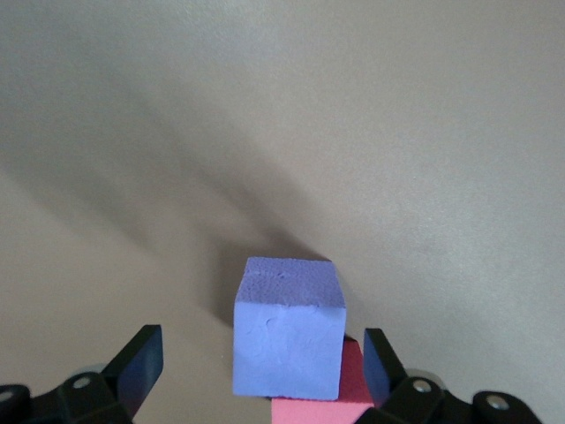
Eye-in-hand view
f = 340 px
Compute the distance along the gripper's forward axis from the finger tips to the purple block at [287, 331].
1.3 cm
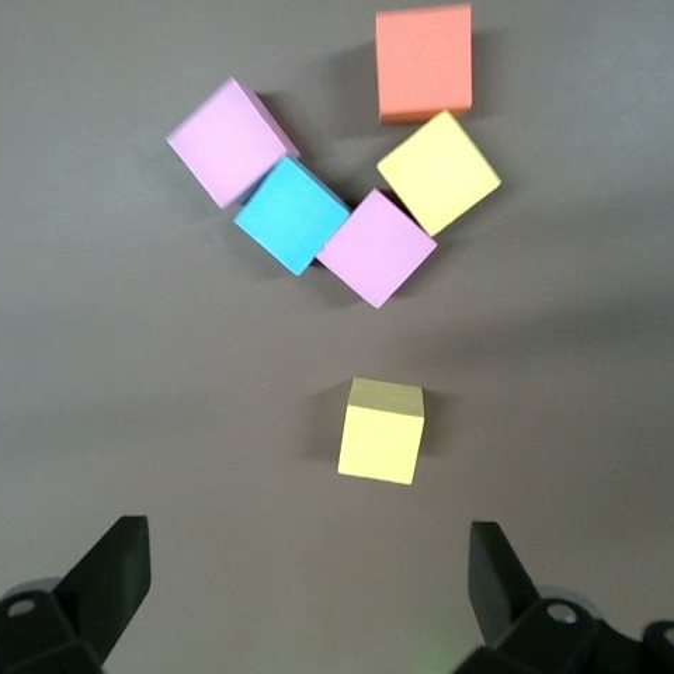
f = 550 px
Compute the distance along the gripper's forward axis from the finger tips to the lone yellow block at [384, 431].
25.8 cm
